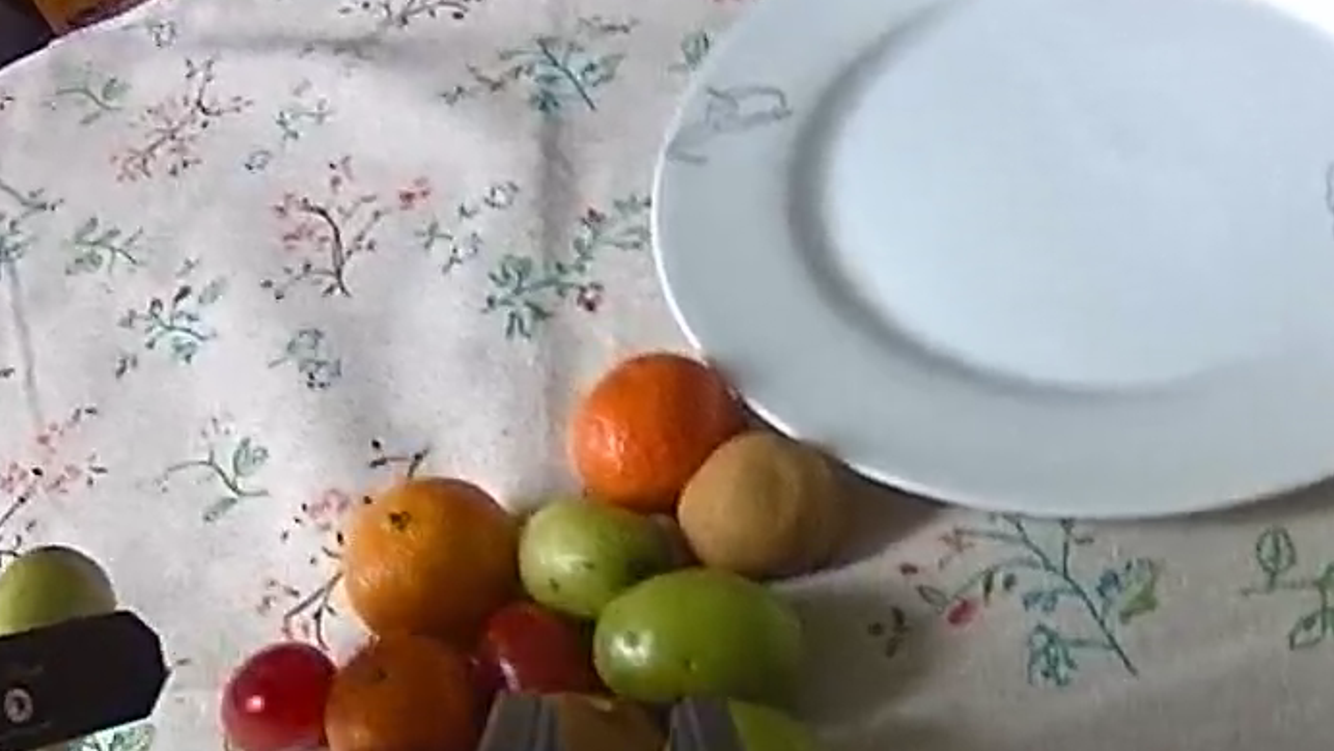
Question: To keep a napkin apart from the white plate at (x=1089, y=194), which side of the photo, right or left, should it be placed on?
Answer: left

Question: The white plate at (x=1089, y=194) gets reached by a sideways scan starting at the image centre if the scan goes which way, left or right?
Answer: right

